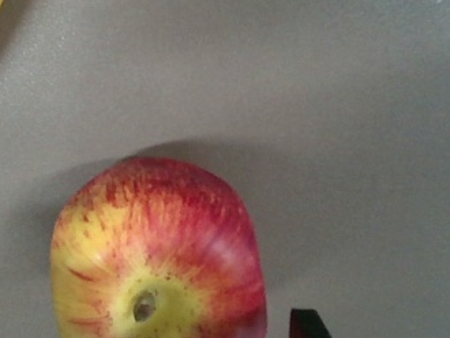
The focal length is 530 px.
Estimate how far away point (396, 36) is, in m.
0.20
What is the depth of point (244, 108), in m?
0.20
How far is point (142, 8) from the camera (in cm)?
19.2
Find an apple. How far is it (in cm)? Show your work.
Location: (158, 277)
Endpoints: (52, 288), (260, 268)
Size in pixels = sqrt((260 - 52)**2 + (288 - 268)**2) = 209 px
Physical size ~ 5.9 cm
Distance = focal length * physical size / size in pixels = 530 * 5.9 / 209 = 15.0 cm
